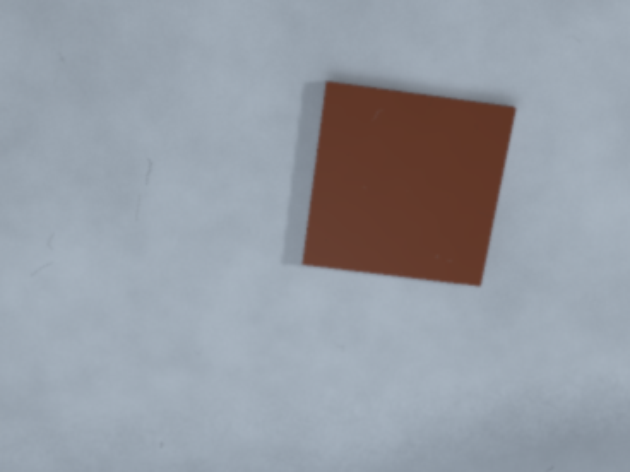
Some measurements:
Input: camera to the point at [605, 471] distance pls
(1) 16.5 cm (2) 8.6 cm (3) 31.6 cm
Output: (3)
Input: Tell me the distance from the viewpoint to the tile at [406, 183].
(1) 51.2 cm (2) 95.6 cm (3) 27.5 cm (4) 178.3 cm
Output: (3)
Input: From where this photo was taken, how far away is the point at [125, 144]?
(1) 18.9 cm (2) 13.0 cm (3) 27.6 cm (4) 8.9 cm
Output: (3)
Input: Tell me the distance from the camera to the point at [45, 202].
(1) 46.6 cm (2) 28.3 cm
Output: (2)
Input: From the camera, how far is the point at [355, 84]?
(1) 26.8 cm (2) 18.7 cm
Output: (1)
